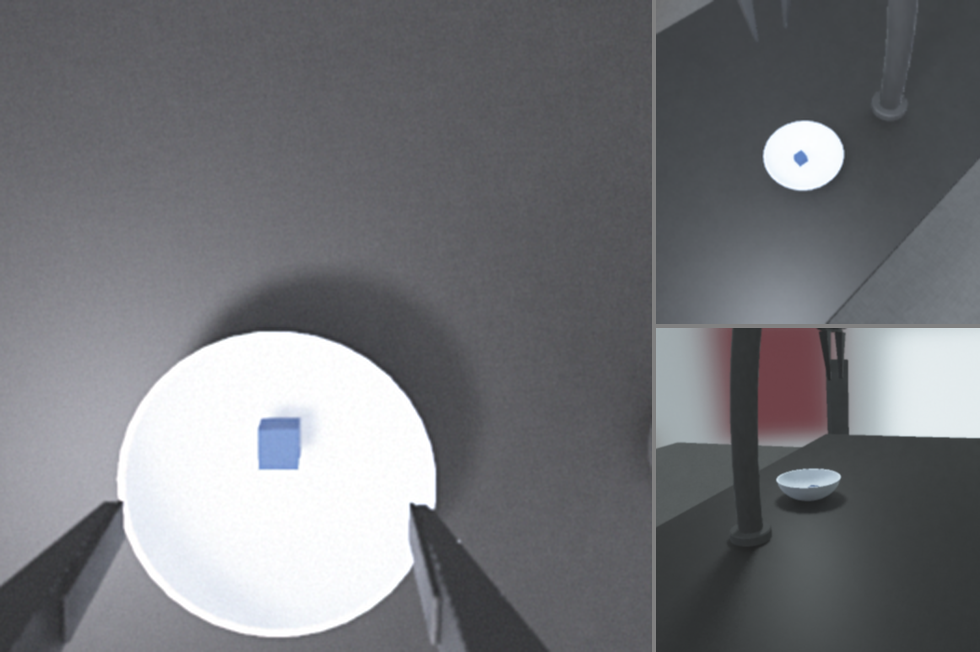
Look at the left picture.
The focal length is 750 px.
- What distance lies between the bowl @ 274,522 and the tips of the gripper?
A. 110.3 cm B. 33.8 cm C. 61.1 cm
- B
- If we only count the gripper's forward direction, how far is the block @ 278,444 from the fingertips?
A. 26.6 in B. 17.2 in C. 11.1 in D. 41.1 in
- C
